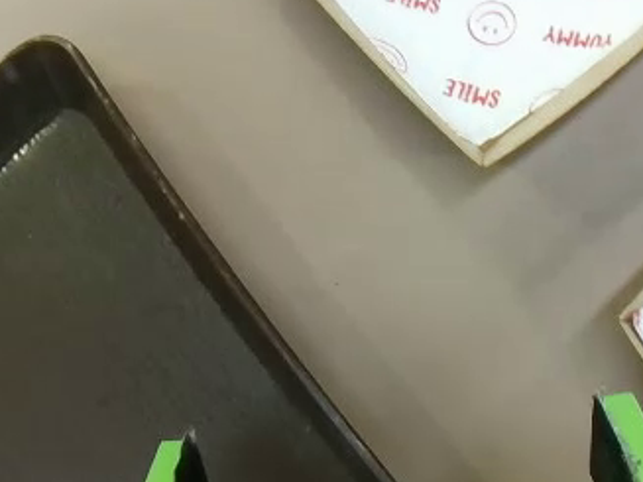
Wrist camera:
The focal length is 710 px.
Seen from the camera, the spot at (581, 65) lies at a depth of 240mm.
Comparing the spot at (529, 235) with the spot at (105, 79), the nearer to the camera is the spot at (529, 235).
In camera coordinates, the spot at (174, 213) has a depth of 261mm.
